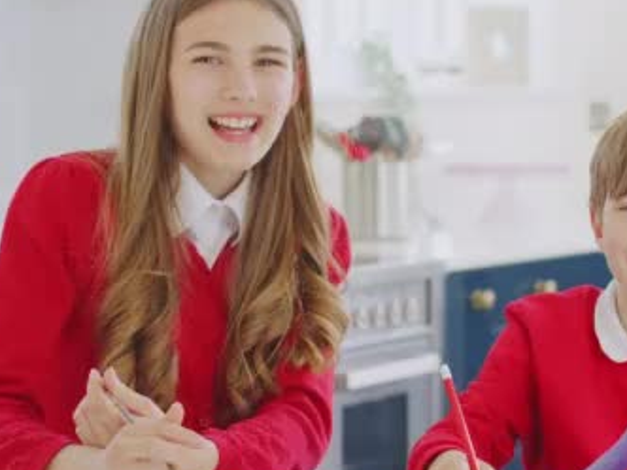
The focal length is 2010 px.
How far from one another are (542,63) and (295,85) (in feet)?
11.5

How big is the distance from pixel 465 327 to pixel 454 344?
49 millimetres

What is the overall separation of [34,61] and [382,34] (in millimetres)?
1214

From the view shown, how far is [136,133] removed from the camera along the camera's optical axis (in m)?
2.14

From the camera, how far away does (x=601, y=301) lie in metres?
2.17

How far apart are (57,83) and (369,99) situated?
1034mm

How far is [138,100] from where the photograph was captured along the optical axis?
2.14 metres

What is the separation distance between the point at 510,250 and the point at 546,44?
4.43ft

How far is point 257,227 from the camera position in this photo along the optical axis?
7.10 feet

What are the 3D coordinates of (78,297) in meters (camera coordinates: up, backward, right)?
(-0.07, -2.12, -0.25)

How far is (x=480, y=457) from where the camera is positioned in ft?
6.92

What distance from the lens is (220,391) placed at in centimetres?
215

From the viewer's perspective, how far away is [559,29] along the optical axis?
5.67 metres

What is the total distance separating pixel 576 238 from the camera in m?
4.67

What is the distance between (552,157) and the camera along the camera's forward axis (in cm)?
565

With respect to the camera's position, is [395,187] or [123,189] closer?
[123,189]

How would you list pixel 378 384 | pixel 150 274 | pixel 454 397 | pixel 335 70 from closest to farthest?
pixel 454 397, pixel 150 274, pixel 378 384, pixel 335 70

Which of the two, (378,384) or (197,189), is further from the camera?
(378,384)

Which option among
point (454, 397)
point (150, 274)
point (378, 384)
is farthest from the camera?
point (378, 384)

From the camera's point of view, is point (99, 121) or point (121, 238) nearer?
point (121, 238)

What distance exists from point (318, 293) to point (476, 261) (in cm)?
214

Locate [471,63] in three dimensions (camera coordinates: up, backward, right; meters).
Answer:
(0.46, -5.36, 0.42)

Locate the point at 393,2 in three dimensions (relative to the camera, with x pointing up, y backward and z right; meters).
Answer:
(0.60, -5.22, 0.21)
